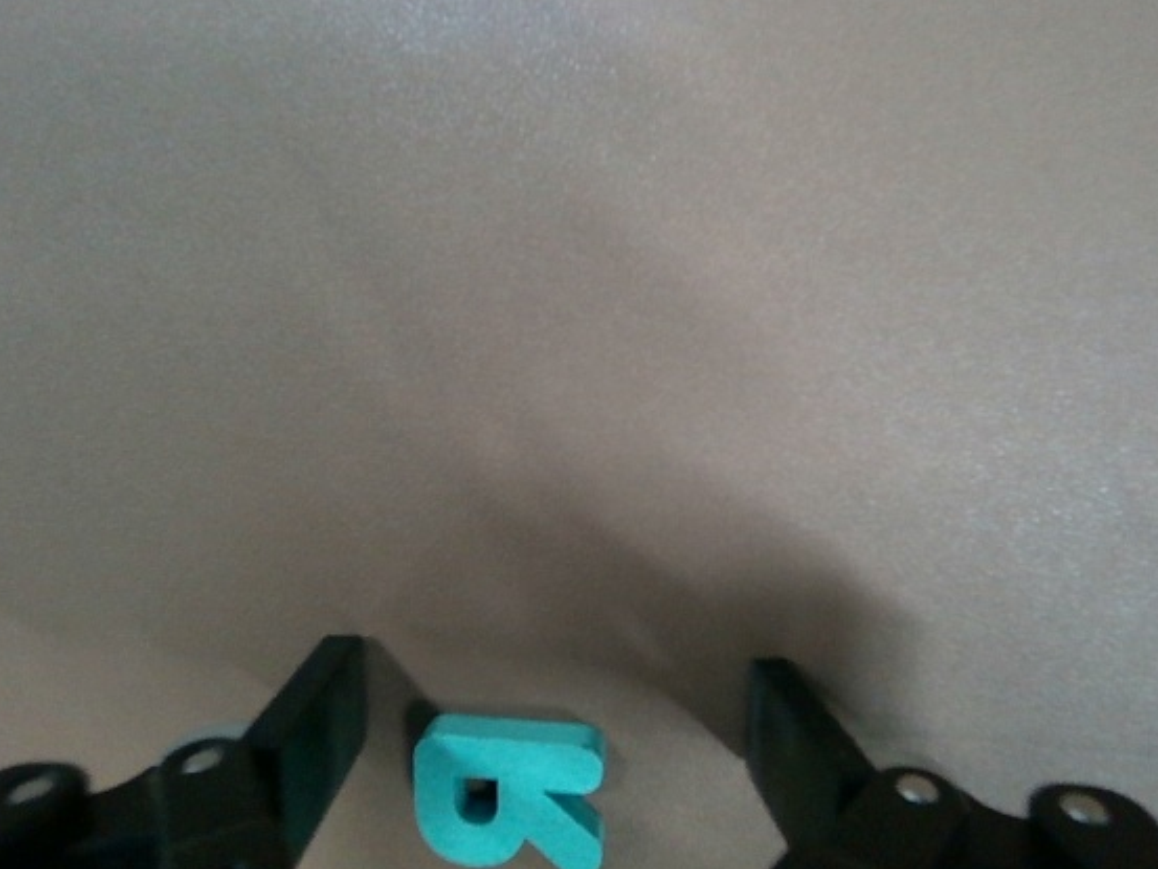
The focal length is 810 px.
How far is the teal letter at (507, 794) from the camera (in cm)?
14.8
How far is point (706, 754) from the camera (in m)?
0.147
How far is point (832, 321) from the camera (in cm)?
13.5
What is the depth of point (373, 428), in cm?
14.5
